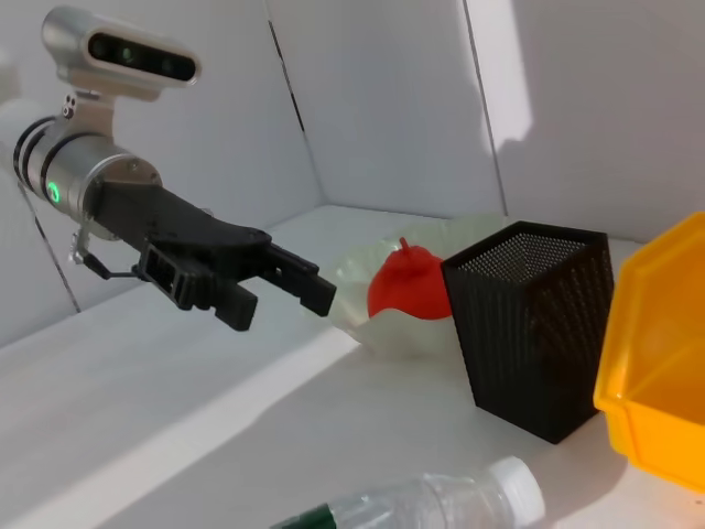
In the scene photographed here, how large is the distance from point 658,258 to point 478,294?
102 millimetres

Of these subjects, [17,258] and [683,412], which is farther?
[17,258]

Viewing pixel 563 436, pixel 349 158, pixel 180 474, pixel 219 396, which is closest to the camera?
pixel 563 436

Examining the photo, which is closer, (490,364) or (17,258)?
(490,364)

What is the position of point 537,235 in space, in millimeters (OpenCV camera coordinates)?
(116, -20, 437)

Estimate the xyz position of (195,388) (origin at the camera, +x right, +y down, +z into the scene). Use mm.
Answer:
(-146, 109, 595)

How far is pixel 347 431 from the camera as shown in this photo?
0.468 metres

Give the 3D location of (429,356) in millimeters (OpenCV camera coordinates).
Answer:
(55, 72, 533)

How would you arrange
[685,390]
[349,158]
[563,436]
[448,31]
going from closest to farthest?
[685,390], [563,436], [448,31], [349,158]

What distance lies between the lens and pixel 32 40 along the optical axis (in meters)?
0.817

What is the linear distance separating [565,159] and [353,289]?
0.246m

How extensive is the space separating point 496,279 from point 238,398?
27.6 cm

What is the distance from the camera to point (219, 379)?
0.598m

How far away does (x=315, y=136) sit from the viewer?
3.370ft

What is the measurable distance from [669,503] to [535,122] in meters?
0.423

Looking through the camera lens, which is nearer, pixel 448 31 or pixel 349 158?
pixel 448 31

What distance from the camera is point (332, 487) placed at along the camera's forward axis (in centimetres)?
41.7

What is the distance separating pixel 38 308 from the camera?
0.876 metres

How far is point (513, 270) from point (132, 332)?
0.492 meters

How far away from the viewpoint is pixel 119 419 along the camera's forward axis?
1.909 feet

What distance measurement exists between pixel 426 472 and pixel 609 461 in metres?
0.105

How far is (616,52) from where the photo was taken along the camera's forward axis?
56.7 centimetres

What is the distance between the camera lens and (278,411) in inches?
20.47
